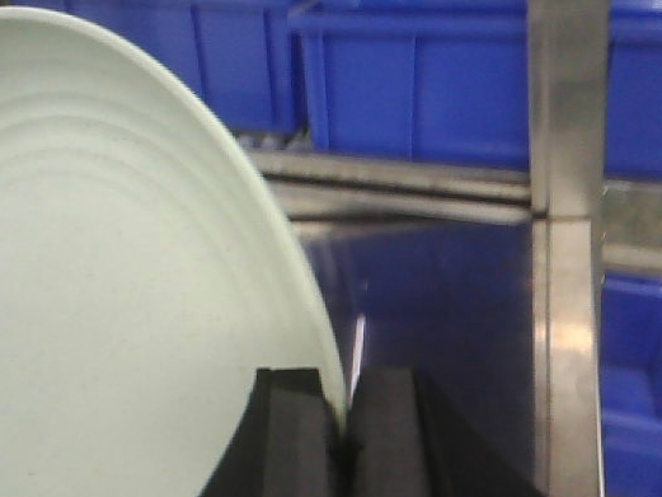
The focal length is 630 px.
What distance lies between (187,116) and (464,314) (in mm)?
400

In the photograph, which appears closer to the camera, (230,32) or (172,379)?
(172,379)

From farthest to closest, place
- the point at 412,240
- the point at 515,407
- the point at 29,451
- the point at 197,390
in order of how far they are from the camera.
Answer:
1. the point at 412,240
2. the point at 515,407
3. the point at 29,451
4. the point at 197,390

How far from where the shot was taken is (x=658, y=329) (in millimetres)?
1118

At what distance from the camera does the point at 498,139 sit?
64.2 cm

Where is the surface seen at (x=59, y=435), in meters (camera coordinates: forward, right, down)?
(0.172, -0.073, 0.050)

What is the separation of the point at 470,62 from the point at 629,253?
265 mm

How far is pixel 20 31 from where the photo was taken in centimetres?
15.1

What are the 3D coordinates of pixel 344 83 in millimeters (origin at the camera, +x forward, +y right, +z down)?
(664, 15, -176)

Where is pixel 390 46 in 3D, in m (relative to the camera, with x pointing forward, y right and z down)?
(0.629, 0.060, -0.204)

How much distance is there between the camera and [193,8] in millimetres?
745

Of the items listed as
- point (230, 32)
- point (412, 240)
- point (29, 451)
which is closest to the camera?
point (29, 451)

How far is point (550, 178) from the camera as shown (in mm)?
598

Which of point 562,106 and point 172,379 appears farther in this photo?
point 562,106

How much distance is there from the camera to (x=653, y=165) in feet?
2.060

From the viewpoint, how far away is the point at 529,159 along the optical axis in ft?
2.102

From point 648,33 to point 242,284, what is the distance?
54.9 cm

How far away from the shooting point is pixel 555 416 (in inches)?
15.44

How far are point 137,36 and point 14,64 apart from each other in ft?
2.246

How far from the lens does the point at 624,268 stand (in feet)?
2.219

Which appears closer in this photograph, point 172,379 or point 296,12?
point 172,379

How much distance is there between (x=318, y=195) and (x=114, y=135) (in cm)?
53.9

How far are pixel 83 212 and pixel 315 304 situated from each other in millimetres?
77
